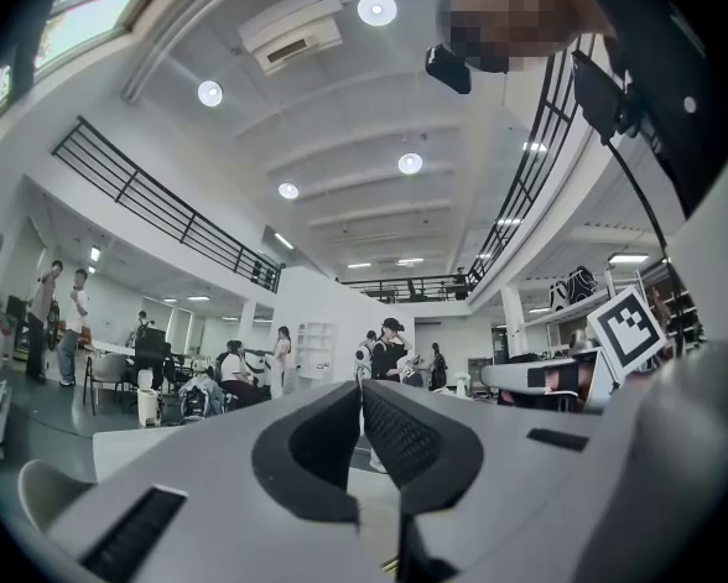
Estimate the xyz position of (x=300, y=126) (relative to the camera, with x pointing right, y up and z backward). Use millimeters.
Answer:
(-1470, 3928, -3346)

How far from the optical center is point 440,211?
223.33 inches

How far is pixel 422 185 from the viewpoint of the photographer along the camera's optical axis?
4940 millimetres

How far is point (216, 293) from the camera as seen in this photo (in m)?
4.291

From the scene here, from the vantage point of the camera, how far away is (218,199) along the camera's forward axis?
3381mm

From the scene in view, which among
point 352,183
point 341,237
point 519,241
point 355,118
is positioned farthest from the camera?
point 341,237

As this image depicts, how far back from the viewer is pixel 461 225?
5360 mm

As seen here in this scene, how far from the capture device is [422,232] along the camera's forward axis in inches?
263.78

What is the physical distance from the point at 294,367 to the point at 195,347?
5.171m

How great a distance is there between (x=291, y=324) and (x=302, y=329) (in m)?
0.373

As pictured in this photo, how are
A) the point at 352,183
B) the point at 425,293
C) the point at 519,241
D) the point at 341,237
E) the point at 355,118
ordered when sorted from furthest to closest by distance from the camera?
the point at 341,237
the point at 425,293
the point at 352,183
the point at 355,118
the point at 519,241

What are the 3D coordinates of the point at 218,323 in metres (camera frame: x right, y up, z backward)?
(-5.834, -1.353, -6.209)

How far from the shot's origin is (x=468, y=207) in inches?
178.52

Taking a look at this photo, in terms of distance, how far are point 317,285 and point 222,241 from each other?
103.40 inches

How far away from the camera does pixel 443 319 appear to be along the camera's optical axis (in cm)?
543.1

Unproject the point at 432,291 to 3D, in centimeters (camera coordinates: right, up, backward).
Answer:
(224.4, -0.8, -589.0)

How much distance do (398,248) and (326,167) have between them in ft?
14.228

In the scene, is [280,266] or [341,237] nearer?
[280,266]

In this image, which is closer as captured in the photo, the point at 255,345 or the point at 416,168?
the point at 416,168

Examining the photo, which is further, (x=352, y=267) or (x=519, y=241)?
(x=352, y=267)

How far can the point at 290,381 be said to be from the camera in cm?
372.4

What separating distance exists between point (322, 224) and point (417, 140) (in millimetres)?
4337

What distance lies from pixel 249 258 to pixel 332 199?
323.5cm
